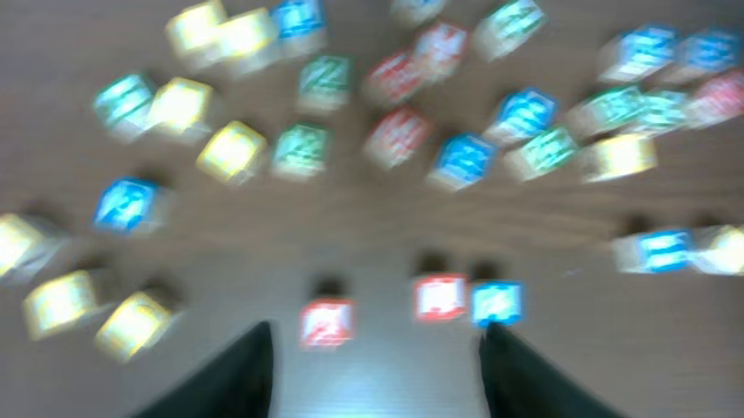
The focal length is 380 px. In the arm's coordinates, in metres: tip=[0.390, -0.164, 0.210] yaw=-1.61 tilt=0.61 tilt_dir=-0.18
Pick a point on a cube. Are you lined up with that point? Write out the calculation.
Cube: pixel (228, 160)
Going straight down, the gripper lands at: (347, 288)
Error right in the image ≈ -0.093 m
Error up in the image ≈ 0.096 m
Image right, in the arm's axes = (cos(yaw), sin(yaw)) = (cos(-1.61), sin(-1.61)) = (-0.039, -0.999)
Image up, in the arm's axes = (-sin(yaw), cos(yaw)) = (0.999, -0.039)
Move = error right × image right + error up × image up = -0.093 × (-0.039, -0.999) + 0.096 × (0.999, -0.039) = (0.100, 0.089) m
New position = tip + move = (0.390, -0.164) + (0.100, 0.089) = (0.490, -0.075) m
Distance to move = √(0.100² + 0.089²) = 0.134 m
Lined up (within 0.02 m)? 0.134 ≥ 0.02, so no
